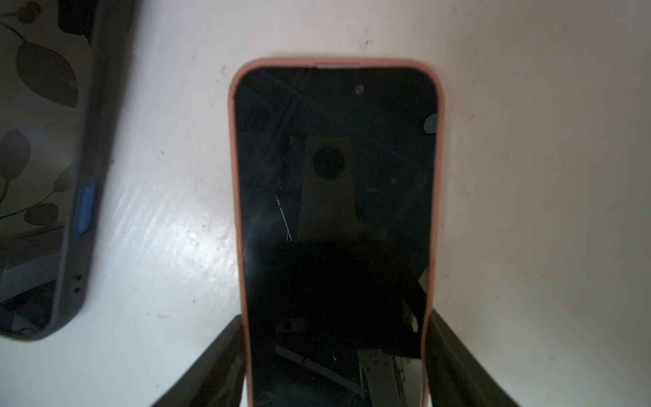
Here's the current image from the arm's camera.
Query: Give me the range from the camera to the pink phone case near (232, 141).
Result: 8.5 cm
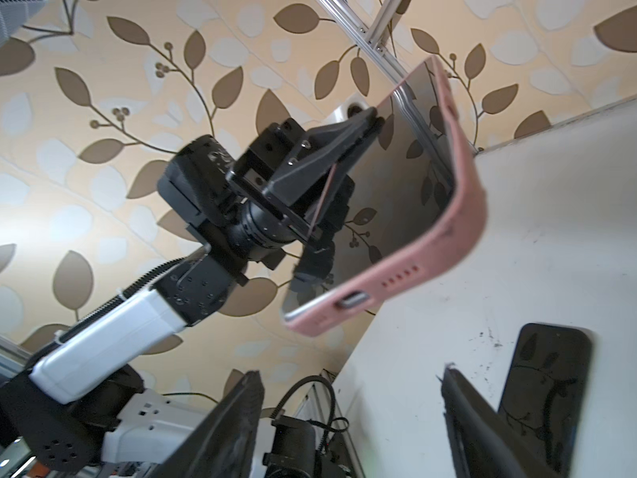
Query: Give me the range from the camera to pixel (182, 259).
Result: 29.7 cm
